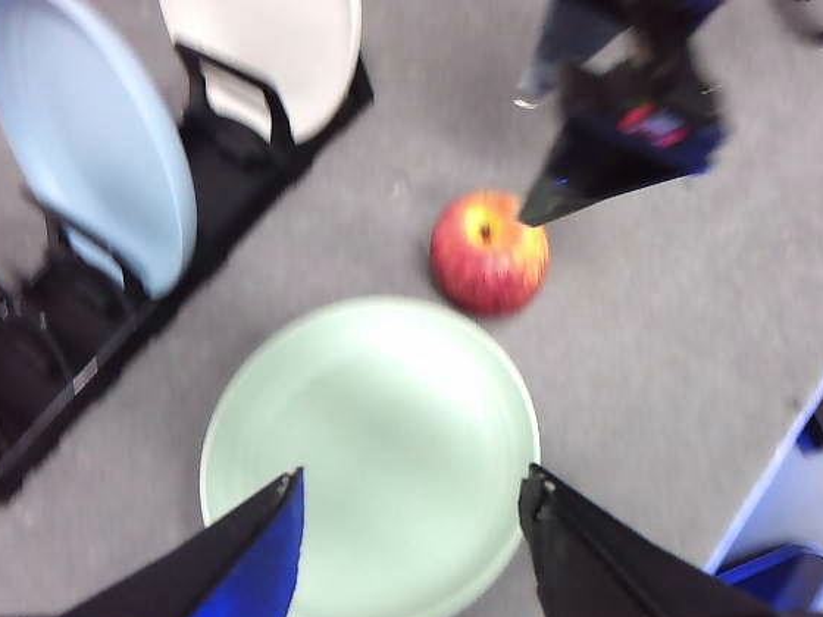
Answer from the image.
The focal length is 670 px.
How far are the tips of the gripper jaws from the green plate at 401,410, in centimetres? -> Around 29.1 cm, I'd say.
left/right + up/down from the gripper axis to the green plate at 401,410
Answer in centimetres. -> The gripper should go 0.9 cm to the left and 10.7 cm down.
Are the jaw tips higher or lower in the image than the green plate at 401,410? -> In the image, the jaw tips appear lower than the green plate at 401,410.
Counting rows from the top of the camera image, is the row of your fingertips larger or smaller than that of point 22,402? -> The row number is larger for the fingertips.
